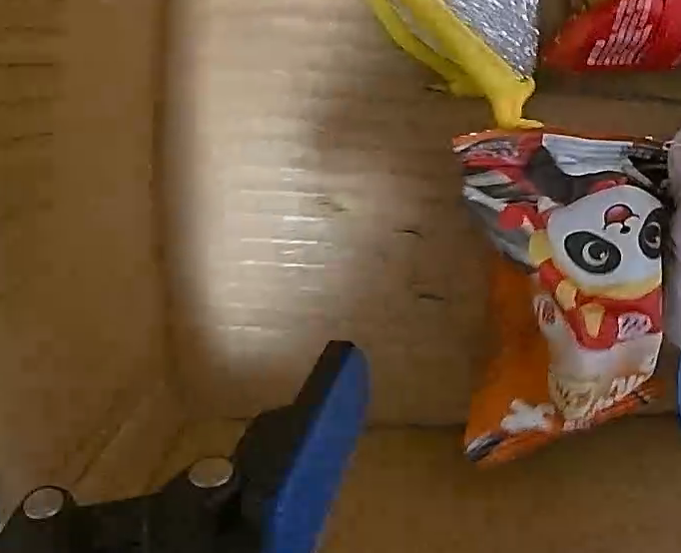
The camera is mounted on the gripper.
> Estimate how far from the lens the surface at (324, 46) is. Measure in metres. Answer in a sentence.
The surface at (324, 46) has a depth from the camera of 0.185 metres.
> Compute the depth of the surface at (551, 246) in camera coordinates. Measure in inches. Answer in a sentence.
The surface at (551, 246) is at a depth of 6.1 inches.
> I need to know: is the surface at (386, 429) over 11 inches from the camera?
No.
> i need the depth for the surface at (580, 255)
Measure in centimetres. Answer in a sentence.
The depth of the surface at (580, 255) is 15.5 centimetres.
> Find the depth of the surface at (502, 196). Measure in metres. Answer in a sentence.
The surface at (502, 196) sits 0.156 metres from the camera.
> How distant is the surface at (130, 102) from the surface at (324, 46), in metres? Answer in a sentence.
The surface at (130, 102) lies at a distance from the surface at (324, 46) of about 0.064 metres.
